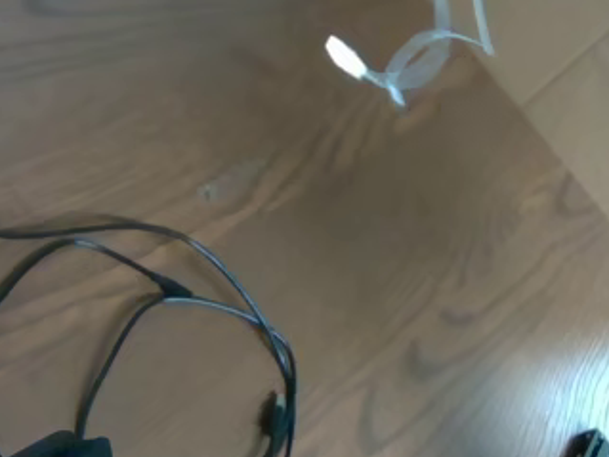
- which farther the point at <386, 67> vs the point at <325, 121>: the point at <386, 67>
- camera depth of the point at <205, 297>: 51 centimeters
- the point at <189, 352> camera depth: 48 centimeters
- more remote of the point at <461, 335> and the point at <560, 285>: the point at <560, 285>
